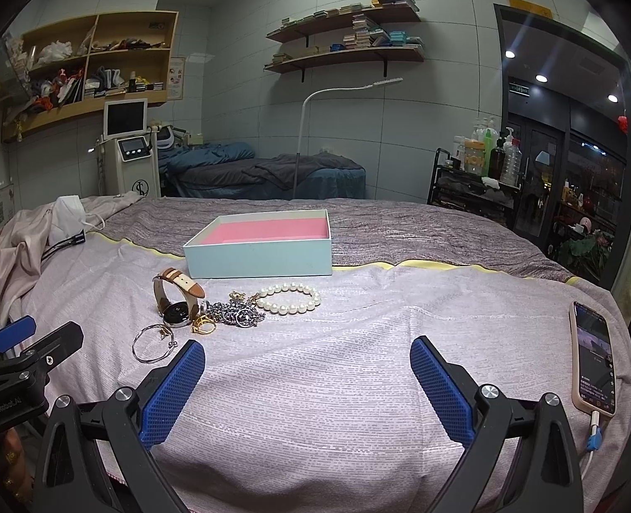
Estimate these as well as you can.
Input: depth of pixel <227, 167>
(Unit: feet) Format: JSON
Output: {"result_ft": 5}
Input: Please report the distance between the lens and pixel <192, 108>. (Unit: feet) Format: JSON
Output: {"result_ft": 8}
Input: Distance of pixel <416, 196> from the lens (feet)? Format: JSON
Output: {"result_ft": 5}
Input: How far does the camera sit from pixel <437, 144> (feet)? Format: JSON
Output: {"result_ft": 4}
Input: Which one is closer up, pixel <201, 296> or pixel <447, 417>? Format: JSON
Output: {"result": "pixel <447, 417>"}
